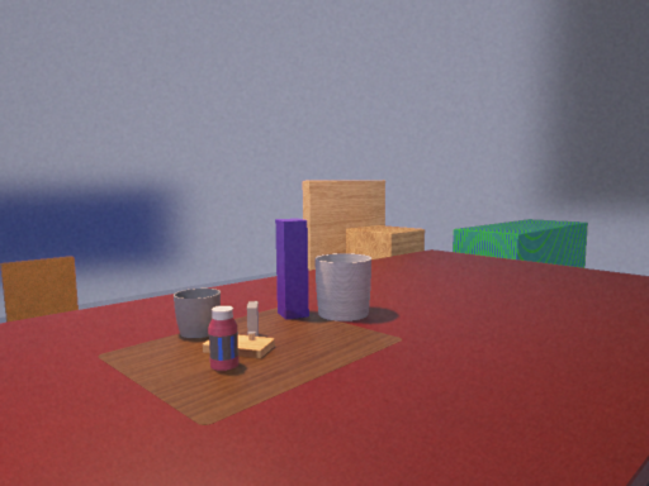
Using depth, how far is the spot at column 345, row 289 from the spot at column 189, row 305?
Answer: 0.293m.
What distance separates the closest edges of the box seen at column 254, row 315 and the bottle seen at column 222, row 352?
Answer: 0.080m.
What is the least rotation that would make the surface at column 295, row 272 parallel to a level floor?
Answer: 90°.
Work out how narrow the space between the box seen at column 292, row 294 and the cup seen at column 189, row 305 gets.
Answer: 0.129m.
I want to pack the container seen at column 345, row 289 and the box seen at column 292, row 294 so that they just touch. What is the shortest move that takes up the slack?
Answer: 0.017m.
